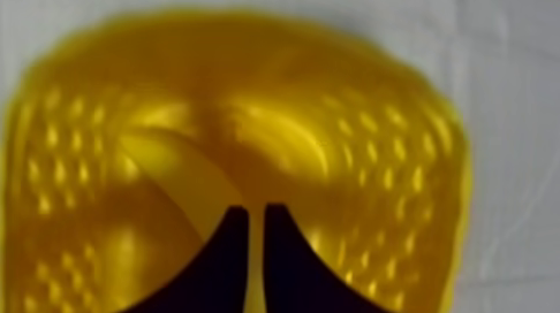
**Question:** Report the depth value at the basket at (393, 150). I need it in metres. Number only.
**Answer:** 0.217

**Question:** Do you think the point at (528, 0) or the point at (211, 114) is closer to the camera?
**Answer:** point at (211, 114)

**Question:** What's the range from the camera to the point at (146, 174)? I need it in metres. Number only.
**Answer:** 0.238

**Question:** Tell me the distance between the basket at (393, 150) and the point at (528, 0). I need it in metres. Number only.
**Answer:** 0.198

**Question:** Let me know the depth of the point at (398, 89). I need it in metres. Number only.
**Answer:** 0.180

